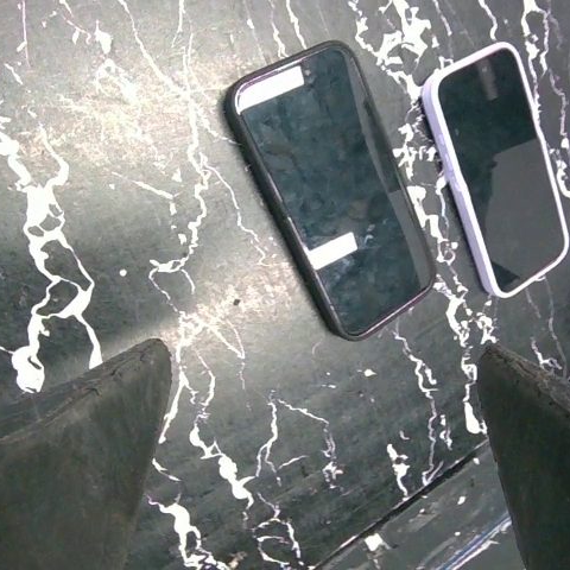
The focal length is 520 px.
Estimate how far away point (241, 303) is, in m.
0.266
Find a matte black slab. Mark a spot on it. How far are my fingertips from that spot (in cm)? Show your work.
Where the fingertips would meet: pixel (322, 351), depth ≈ 14.9 cm
Matte black slab: pixel (335, 191), depth ≈ 27.1 cm
Ahead = object depth - fingertip depth = 27.1 - 14.9 = 12.2 cm
Right of the fingertips ≈ 0.5 cm
Down from the fingertips ≈ -6.9 cm
Total distance = √(ahead² + right² + down²) = √(12.2² + 0.5² + (-6.9)²) = 14.0 cm
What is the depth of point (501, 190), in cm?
32.8
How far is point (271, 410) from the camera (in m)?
0.282
